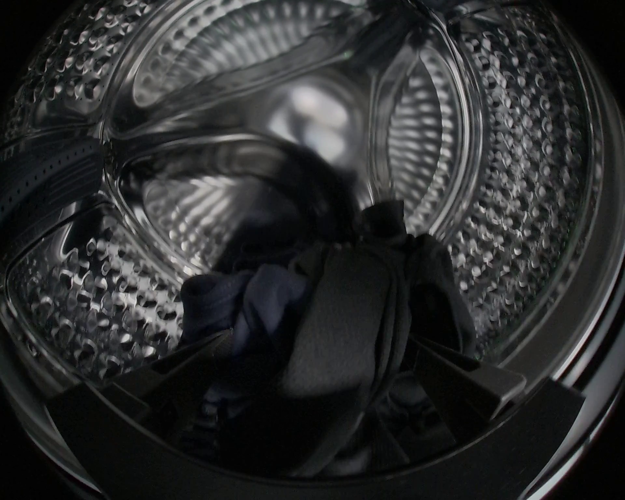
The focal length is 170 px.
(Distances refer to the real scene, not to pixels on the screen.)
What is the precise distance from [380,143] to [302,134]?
0.08 meters

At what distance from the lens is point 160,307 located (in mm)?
141

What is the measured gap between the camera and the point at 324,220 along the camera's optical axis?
182 mm

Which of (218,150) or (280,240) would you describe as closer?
(218,150)

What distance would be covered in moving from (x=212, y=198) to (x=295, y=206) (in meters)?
0.10

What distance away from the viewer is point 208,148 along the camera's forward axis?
5.15 inches

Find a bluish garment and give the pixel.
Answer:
(260,297)

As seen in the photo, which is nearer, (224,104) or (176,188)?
(224,104)

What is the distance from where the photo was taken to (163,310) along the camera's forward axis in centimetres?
14.3

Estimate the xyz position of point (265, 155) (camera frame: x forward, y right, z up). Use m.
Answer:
(0.140, -0.043, 0.087)

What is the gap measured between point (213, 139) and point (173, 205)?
9.6 cm

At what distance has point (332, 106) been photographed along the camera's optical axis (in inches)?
4.68

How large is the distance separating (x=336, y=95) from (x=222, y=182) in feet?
0.46

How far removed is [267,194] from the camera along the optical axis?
171 millimetres

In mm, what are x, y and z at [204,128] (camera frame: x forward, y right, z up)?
(120, -100, 113)

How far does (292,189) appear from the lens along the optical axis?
0.17m

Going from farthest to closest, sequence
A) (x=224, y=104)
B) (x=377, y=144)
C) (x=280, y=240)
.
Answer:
(x=280, y=240) > (x=377, y=144) > (x=224, y=104)

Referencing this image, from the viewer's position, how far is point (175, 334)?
13.8 cm
